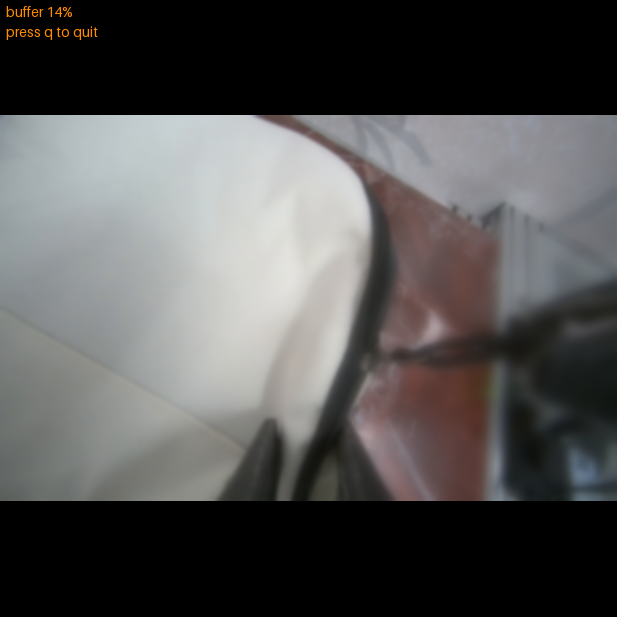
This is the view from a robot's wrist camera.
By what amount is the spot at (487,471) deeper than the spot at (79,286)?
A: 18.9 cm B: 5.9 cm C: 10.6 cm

C: 10.6 cm

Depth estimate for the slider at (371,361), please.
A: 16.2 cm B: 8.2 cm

B: 8.2 cm

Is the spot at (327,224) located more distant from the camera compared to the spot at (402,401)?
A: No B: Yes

A: No

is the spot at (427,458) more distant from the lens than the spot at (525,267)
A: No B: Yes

A: No

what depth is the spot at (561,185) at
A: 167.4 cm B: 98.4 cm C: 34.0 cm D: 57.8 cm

C: 34.0 cm

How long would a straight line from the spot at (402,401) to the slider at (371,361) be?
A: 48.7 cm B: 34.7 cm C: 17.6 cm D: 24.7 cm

C: 17.6 cm

